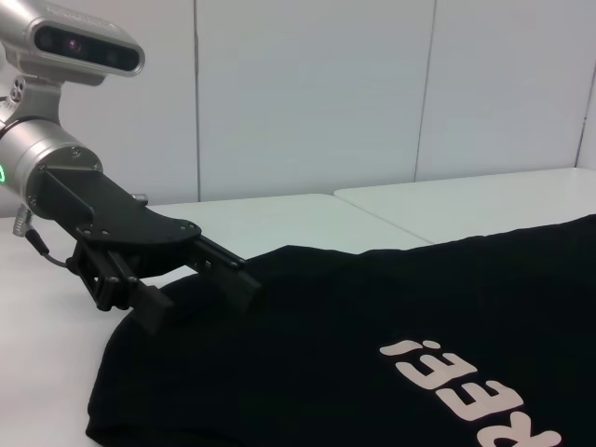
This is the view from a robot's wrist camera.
pixel (211,300) z-depth:
49 centimetres
viewer distance to the can at pixel (438,341):
Can't see any can
pixel (378,131) depth:
94 centimetres
the shirt at pixel (372,318) depth (from camera):
48 centimetres
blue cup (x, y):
Not visible
